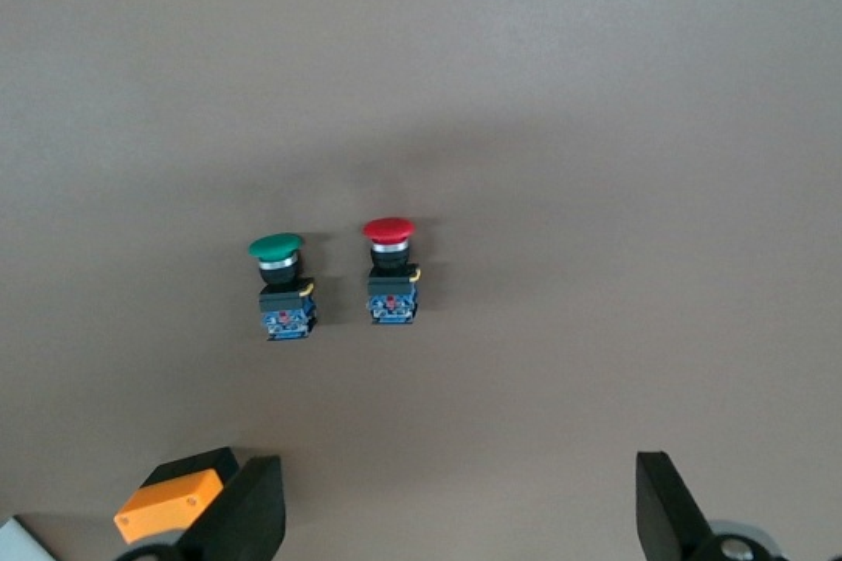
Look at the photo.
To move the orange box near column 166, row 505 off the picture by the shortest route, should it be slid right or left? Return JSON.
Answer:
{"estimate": "left"}
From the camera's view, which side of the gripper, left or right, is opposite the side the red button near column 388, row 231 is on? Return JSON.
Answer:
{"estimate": "right"}
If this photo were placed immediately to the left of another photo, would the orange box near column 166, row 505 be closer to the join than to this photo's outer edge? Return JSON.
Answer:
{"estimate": "no"}
